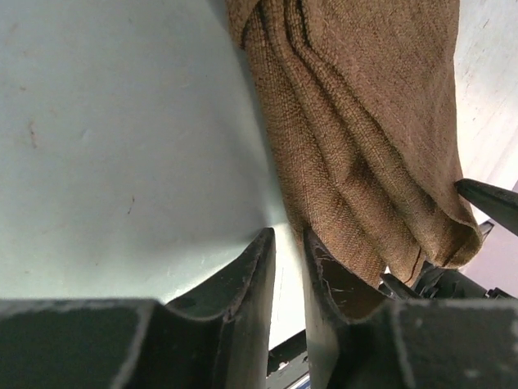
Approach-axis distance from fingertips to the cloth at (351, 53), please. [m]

0.014

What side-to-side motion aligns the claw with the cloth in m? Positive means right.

+0.020

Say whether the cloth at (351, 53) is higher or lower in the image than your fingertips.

higher

